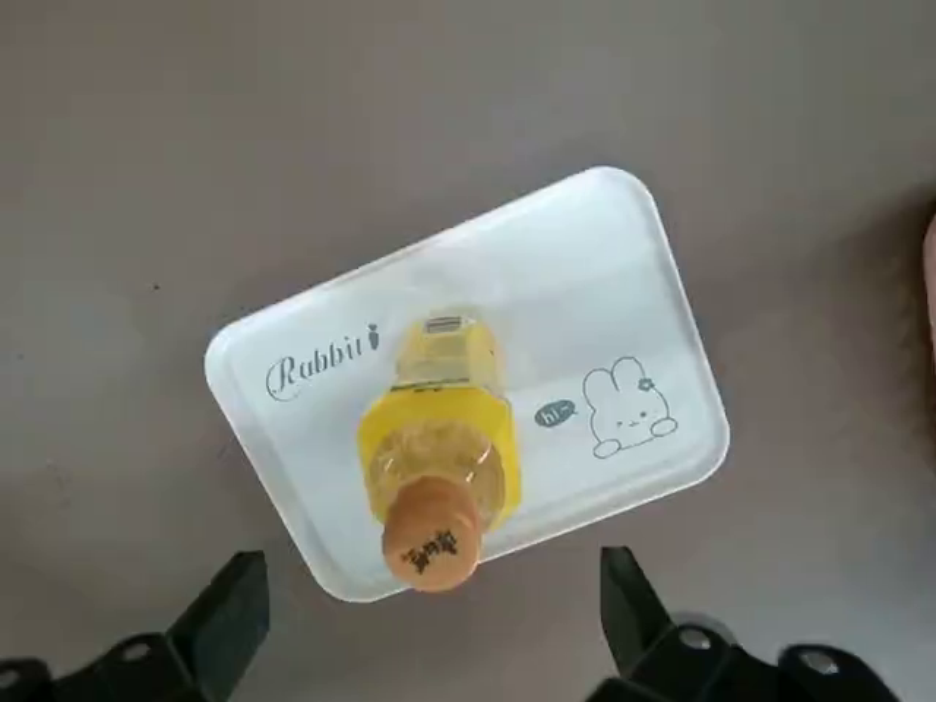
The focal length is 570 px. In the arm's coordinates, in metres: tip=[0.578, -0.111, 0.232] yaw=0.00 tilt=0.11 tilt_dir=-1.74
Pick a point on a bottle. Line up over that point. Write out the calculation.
Bottle: pixel (436, 442)
Where the gripper would land: (441, 534)
Gap right in the picture ~ -0.003 m
Gap up in the picture ~ 0.016 m
Picture right, in the arm's axes = (cos(yaw), sin(yaw)) = (cos(0.00), sin(0.00)) = (1.000, 0.000)
Picture up, in the arm's axes = (-sin(yaw), cos(yaw)) = (0.000, 1.000)
Move = gap right * picture right + gap up * picture up = -0.003 * (1.000, 0.000) + 0.016 * (0.000, 1.000) = (-0.003, 0.016) m
Target = tip + move = (0.578, -0.111) + (-0.003, 0.016) = (0.575, -0.095) m
Distance to move = sqrt((-0.003)**2 + 0.016**2) = 0.016 m
Already lined up (within 0.02 m)? 0.016 < 0.02, so yes
